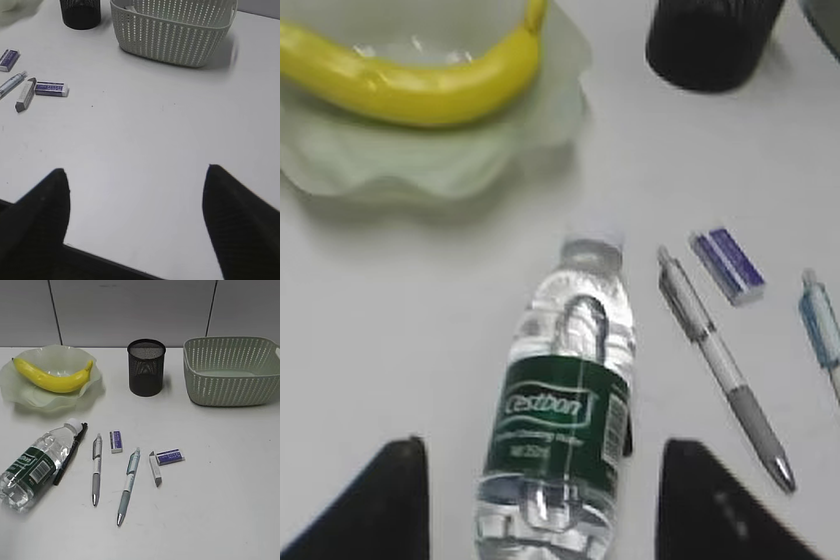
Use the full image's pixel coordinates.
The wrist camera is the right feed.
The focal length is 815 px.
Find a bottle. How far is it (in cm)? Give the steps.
Location: (566, 411)
Endpoints: (502, 395), (630, 422)
Apparent size = sqrt((630 - 502)^2 + (422 - 395)^2) = 131 px
True size: about 5.8 cm
Depth = focal length * true size / apparent size = 815 * 5.8 / 131 = 36.1 cm
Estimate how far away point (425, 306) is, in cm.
43.2
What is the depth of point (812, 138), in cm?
52.9
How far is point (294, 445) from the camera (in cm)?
38.3
